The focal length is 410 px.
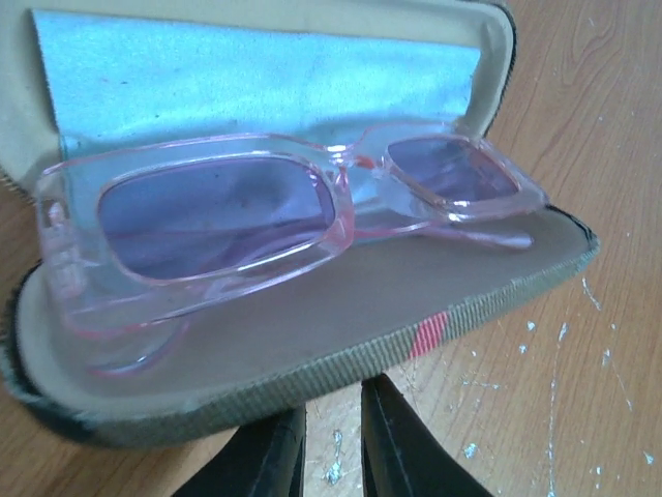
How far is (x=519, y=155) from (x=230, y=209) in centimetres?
16.6

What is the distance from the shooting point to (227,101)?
0.097m

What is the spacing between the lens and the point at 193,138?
0.313 ft

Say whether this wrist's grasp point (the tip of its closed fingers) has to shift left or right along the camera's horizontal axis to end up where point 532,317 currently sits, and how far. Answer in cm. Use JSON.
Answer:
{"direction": "right", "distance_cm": 9.2}

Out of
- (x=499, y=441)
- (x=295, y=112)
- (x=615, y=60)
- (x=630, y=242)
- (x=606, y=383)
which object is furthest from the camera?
(x=615, y=60)

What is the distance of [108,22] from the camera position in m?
0.079

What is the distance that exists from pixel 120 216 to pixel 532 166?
19.7 cm

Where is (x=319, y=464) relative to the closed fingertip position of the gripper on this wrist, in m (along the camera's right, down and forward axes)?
(-0.004, 0.030, 0.027)

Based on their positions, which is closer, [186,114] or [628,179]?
[186,114]

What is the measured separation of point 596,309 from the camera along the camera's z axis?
0.212 metres

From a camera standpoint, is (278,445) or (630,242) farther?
(630,242)

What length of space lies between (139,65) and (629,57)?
354 millimetres

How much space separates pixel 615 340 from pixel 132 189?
0.799 ft

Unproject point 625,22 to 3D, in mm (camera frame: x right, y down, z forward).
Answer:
(226, -173, 305)

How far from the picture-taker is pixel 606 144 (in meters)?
0.253

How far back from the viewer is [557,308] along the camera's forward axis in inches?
7.68

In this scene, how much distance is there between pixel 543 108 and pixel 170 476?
0.799ft

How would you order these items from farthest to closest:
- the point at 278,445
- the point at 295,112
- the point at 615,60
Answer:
the point at 615,60
the point at 295,112
the point at 278,445

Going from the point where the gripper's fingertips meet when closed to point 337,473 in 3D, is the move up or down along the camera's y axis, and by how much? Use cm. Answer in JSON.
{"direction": "down", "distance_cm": 3.4}

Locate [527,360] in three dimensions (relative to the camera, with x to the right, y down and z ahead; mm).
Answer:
(88, 49, 177)

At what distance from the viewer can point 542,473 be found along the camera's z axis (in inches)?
6.65

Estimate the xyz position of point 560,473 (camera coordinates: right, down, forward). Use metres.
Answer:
(0.101, 0.097, 0.174)

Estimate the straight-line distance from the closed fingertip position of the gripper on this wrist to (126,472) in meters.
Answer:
0.054

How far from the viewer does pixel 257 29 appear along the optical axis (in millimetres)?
94

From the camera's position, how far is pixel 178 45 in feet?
0.283

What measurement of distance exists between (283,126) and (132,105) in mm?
37
